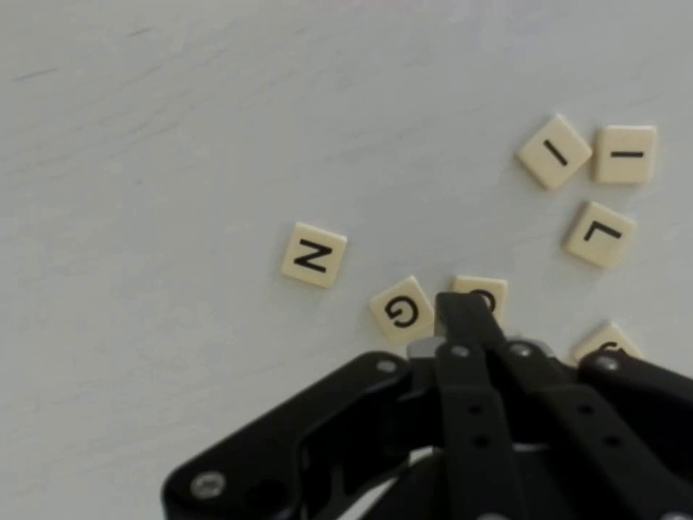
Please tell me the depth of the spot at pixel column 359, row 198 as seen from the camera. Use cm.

~18.0 cm

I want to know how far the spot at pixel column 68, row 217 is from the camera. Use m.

~0.183 m

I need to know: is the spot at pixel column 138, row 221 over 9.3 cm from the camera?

Yes

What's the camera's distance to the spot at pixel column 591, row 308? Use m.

~0.186 m

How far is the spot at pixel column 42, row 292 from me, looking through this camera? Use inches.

~7.5 in

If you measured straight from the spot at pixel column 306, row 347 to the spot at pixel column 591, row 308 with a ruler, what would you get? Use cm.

~10.3 cm

